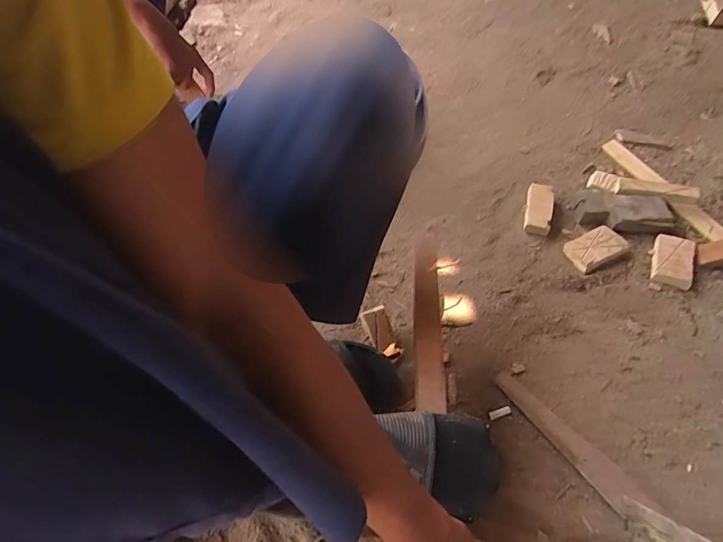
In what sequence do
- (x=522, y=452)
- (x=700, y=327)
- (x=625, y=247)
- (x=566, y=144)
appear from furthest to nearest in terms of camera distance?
(x=566, y=144), (x=625, y=247), (x=700, y=327), (x=522, y=452)

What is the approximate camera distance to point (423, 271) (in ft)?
1.880

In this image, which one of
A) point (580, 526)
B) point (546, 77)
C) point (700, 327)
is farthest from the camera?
point (546, 77)

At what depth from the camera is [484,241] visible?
76.5 centimetres

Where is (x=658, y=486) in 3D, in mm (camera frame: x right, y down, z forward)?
(369, 268, 535)

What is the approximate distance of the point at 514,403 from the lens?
59.9 centimetres

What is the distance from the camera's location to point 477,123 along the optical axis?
3.145 ft

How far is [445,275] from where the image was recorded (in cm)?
74.2

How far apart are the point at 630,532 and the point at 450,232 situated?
49.9 cm

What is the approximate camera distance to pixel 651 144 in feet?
2.893

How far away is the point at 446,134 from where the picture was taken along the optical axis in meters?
0.990

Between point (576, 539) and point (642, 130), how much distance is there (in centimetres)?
80.8

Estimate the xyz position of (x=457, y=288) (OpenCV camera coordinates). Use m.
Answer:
(0.162, 0.029, 0.726)

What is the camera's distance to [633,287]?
715 mm

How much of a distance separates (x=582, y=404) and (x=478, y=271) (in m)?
0.254

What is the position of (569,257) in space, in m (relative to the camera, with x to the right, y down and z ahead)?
(0.360, -0.024, 0.746)

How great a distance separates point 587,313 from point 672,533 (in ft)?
0.987

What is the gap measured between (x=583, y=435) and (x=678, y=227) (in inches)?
17.10

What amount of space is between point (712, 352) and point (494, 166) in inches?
19.26

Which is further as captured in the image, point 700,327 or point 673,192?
point 673,192

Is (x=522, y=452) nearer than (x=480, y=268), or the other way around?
(x=522, y=452)

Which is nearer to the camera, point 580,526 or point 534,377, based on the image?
point 580,526

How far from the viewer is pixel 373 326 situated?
64.9 cm
